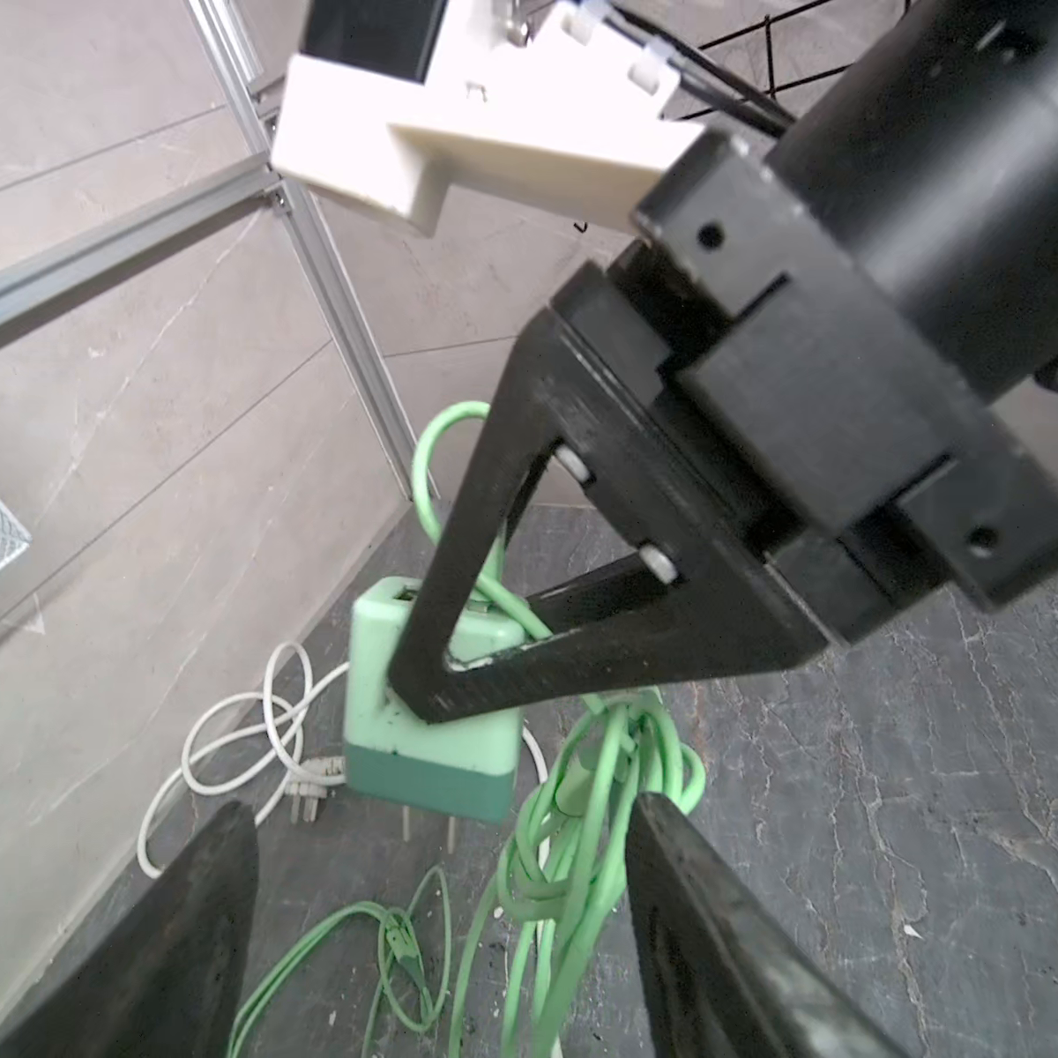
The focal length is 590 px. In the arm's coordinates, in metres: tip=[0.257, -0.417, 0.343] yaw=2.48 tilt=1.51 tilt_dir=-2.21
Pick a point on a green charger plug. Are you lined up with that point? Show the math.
Green charger plug: pixel (444, 769)
Spot straight below the gripper: below the image
Gap right in the image ≈ -0.007 m
Gap up in the image ≈ 0.032 m
Image right, in the arm's axes = (cos(yaw), sin(yaw)) = (cos(2.48), sin(2.48)) = (-0.789, 0.614)
Image up, in the arm's axes = (-sin(yaw), cos(yaw)) = (-0.614, -0.789)
Move = gap right * image right + gap up * image up = -0.007 * (-0.789, 0.614) + 0.032 * (-0.614, -0.789) = (-0.014, -0.030) m
New position = tip + move = (0.257, -0.417) + (-0.014, -0.030) = (0.243, -0.447) m
Distance to move = sqrt((-0.014)^2 + (-0.030)^2) = 0.033 m
Lined up (within 0.02 m)? 0.033 >= 0.02, so no
